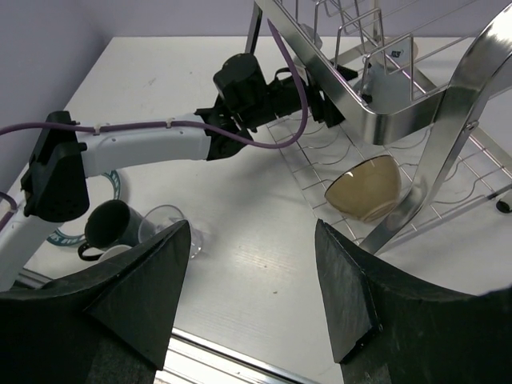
Which way sideways should the dish rack at (400, 120) move so that it sits halfway across the photo horizontally?
(A) left
(B) right
(A)
Which direction must the bowl at (364, 188) be moved, horizontally, to be centred in the photograph?
(A) left
(B) right
(A)
With respect to the dish rack at (400, 120), where is the bowl at (364, 188) in depth from the camera: farther or closer?
(A) farther
(B) closer
(A)
Looking at the picture, is the bowl at (364, 188) down or up from the dish rack at (400, 120)? Just say which.
(A) down
(B) up
(A)
